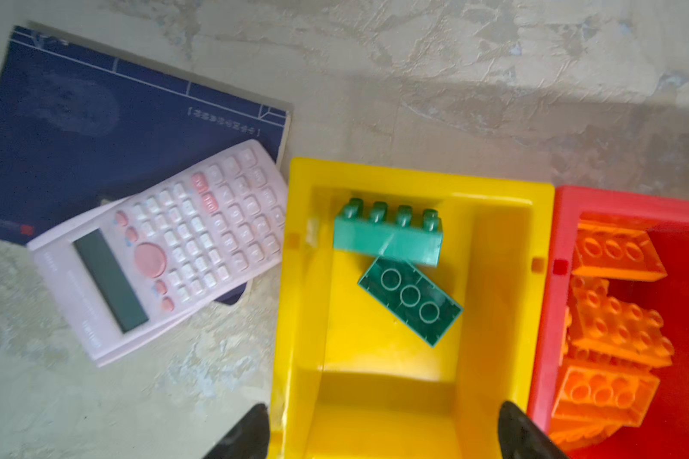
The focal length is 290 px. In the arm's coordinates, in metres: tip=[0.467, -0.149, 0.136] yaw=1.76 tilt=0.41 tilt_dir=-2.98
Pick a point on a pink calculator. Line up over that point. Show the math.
Pink calculator: at (164, 250)
Going straight down, the gripper lands at: (378, 314)
Gap right in the image ≈ -0.135 m
Gap up in the image ≈ 0.045 m
Image right, in the arm's axes = (cos(yaw), sin(yaw)) = (cos(1.76), sin(1.76)) = (-0.188, 0.982)
Image up, in the arm's axes = (-sin(yaw), cos(yaw)) = (-0.982, -0.188)
Move = gap right × image right + gap up × image up = -0.135 × (-0.188, 0.982) + 0.045 × (-0.982, -0.188) = (-0.019, -0.141) m
New position = tip + move = (0.467, -0.149) + (-0.019, -0.141) = (0.448, -0.290) m
Distance to move = √((-0.019)² + (-0.141)²) = 0.142 m
Lined up before the move (within 0.02 m)? 0.142 ≥ 0.02, so no
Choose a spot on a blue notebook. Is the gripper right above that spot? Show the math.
Blue notebook: at (98, 134)
Going straight down, the gripper lands at: (378, 314)
Gap right in the image ≈ -0.186 m
Gap up in the image ≈ 0.117 m
Image right, in the arm's axes = (cos(yaw), sin(yaw)) = (cos(1.76), sin(1.76)) = (-0.188, 0.982)
Image up, in the arm's axes = (-sin(yaw), cos(yaw)) = (-0.982, -0.188)
Move = gap right × image right + gap up × image up = -0.186 × (-0.188, 0.982) + 0.117 × (-0.982, -0.188) = (-0.080, -0.205) m
New position = tip + move = (0.467, -0.149) + (-0.080, -0.205) = (0.387, -0.354) m
Distance to move = √((-0.080)² + (-0.205)²) = 0.220 m
Lined up (within 0.02 m)? 0.220 ≥ 0.02, so no
